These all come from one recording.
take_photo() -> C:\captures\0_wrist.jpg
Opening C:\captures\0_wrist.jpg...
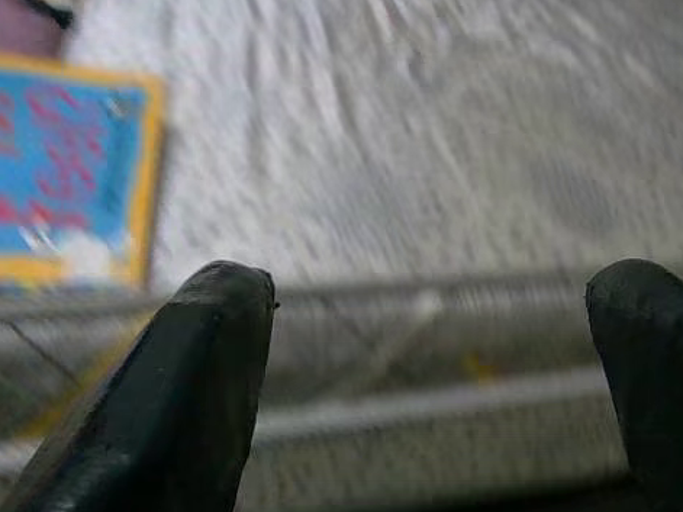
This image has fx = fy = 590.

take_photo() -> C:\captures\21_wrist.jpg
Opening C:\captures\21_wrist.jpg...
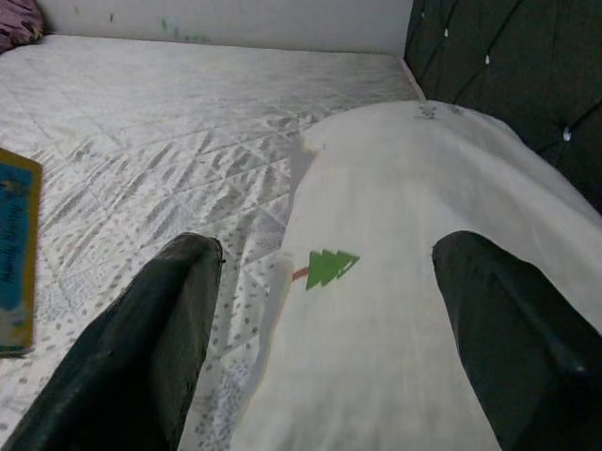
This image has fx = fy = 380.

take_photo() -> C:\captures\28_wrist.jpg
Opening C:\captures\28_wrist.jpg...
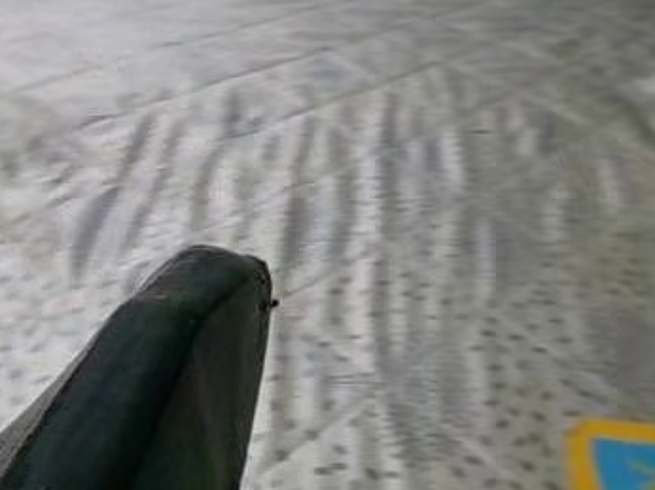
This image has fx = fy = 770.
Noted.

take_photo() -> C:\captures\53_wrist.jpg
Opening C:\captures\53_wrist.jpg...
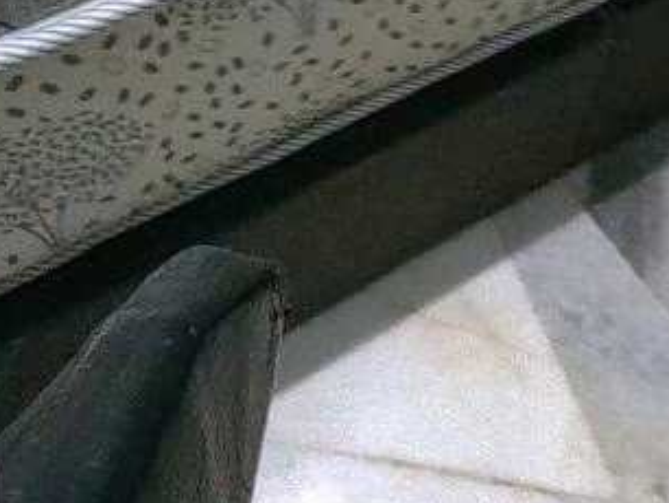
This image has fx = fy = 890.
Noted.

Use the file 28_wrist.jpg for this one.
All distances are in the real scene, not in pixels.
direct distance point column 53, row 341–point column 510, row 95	0.48 metres
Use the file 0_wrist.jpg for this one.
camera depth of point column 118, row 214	0.33 metres
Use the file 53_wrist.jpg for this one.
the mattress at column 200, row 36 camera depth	0.37 metres
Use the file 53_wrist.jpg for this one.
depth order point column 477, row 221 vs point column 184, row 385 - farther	point column 477, row 221
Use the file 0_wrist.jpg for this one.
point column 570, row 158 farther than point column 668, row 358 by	0.38 metres
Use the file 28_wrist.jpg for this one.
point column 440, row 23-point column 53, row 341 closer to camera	point column 53, row 341
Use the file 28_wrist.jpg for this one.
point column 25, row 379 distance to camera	0.49 metres
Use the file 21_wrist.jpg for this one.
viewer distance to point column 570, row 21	0.45 metres
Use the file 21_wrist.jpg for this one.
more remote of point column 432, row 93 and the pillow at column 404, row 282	point column 432, row 93
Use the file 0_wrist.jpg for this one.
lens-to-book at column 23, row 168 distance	0.33 metres
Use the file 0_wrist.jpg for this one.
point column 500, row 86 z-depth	0.53 metres
